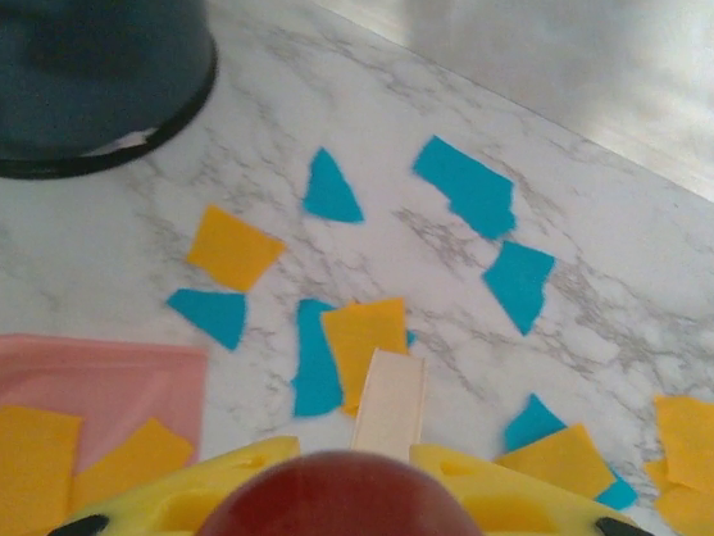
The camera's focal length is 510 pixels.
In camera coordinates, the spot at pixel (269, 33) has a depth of 43.9 centimetres.
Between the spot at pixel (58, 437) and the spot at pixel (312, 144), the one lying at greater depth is the spot at pixel (312, 144).
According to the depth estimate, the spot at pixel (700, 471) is 30.3 centimetres from the camera.
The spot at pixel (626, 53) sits 36.8 centimetres from the camera.
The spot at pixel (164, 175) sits 35.0 centimetres from the camera.
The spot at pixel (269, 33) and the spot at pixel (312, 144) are 13.0 centimetres apart.
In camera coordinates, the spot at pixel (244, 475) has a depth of 7.7 centimetres.
